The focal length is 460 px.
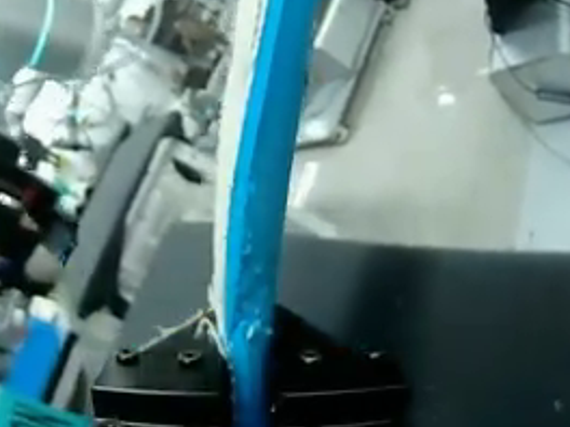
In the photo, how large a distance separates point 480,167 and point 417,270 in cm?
104.0

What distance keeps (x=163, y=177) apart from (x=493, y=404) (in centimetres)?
125.1

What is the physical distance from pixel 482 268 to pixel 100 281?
1246 mm

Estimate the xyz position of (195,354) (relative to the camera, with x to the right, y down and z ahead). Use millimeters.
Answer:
(-17, 28, 84)

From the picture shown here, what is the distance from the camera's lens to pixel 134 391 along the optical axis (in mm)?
72

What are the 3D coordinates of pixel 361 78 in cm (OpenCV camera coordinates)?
(34.9, -59.2, 195.4)

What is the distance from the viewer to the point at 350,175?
1.724 meters

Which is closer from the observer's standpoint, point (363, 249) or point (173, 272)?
point (363, 249)

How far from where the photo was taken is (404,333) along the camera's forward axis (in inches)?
9.91

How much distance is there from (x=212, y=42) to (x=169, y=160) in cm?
248.4

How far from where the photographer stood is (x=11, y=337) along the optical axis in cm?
171.1

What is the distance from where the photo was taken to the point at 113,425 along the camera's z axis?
0.072 metres

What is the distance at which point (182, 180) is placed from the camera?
4.635 ft

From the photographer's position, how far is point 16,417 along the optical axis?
1.733 feet

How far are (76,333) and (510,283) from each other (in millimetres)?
1369

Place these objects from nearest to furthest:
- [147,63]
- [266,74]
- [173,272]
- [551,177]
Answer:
[266,74] < [173,272] < [551,177] < [147,63]

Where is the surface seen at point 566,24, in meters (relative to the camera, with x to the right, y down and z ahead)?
(0.562, -0.342, 0.713)

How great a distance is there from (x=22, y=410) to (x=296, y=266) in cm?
51.0

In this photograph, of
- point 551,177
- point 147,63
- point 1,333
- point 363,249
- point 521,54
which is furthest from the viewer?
point 147,63

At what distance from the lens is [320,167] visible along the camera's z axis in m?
1.941

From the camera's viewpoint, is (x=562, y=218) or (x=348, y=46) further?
(x=348, y=46)

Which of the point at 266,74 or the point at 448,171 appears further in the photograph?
the point at 448,171

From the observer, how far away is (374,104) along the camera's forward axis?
1.787 meters
